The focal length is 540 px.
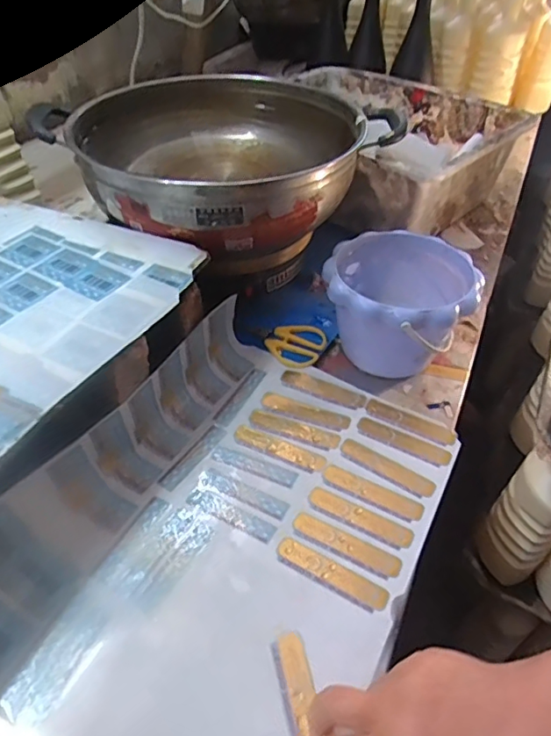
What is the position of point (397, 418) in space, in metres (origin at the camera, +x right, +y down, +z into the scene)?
(0.127, 0.053, 0.558)

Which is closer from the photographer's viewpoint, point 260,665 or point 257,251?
point 260,665

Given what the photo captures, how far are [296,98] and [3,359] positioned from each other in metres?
0.501

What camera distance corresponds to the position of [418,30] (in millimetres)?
1008

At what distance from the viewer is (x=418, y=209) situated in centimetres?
71.0

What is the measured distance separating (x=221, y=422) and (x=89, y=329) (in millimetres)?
169

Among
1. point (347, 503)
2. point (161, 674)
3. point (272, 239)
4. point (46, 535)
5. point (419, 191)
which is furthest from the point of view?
point (419, 191)

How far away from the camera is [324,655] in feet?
1.269

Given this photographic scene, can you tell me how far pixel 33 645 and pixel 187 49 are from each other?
3.692 feet

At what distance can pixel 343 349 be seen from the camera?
2.040ft

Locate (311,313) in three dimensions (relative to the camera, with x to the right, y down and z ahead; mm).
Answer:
(45, -68, 673)

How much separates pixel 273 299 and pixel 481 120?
0.497 metres

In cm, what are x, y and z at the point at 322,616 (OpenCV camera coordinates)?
(3.6, 18.9, 40.7)

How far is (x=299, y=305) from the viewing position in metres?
0.682

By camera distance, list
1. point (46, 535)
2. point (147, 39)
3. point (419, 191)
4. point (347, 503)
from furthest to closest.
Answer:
1. point (147, 39)
2. point (419, 191)
3. point (347, 503)
4. point (46, 535)

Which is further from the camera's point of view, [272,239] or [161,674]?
[272,239]

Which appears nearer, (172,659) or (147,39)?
(172,659)

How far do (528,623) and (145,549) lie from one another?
578 millimetres

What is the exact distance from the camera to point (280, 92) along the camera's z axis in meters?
0.715

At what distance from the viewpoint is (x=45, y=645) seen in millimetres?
395

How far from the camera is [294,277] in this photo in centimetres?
69.7

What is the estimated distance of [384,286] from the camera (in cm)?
62.9

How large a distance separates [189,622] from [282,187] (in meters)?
0.389
